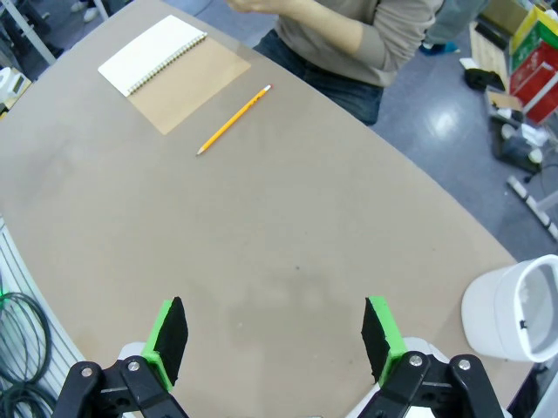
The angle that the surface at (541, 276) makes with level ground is 85°.
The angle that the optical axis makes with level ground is 72°.
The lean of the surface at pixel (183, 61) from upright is 88°.
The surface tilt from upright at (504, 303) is 0°.
